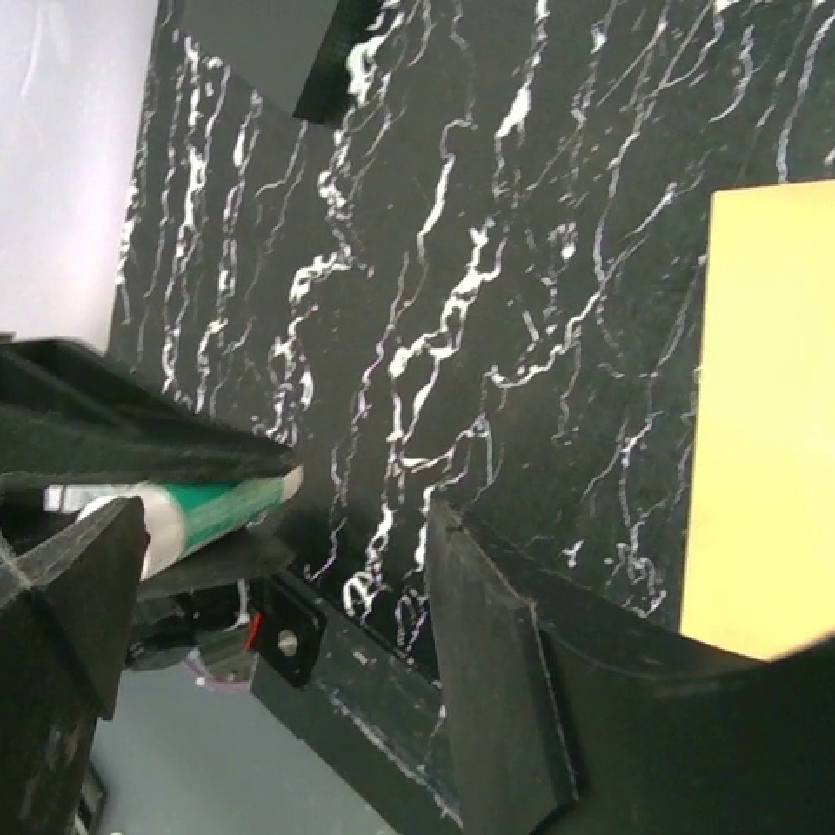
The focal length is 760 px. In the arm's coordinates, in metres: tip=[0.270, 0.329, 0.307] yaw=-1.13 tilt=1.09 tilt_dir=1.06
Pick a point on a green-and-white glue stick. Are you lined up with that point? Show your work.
Green-and-white glue stick: at (192, 512)
Going straight down, the gripper lands at: (755, 432)
Gap right in the picture ≈ -0.029 m
Gap up in the picture ≈ -0.003 m
Picture right, in the arm's axes = (cos(yaw), sin(yaw)) = (cos(-1.13), sin(-1.13)) = (0.427, -0.904)
Picture up, in the arm's axes = (-sin(yaw), cos(yaw)) = (0.904, 0.427)
Move = gap right * picture right + gap up * picture up = -0.029 * (0.427, -0.904) + (-0.003) * (0.904, 0.427) = (-0.015, 0.025) m
Target = tip + move = (0.270, 0.329) + (-0.015, 0.025) = (0.255, 0.354) m
Length of the move = sqrt((-0.015)^2 + 0.025^2) = 0.029 m
Lined up (within 0.02 m)? 0.029 >= 0.02, so no
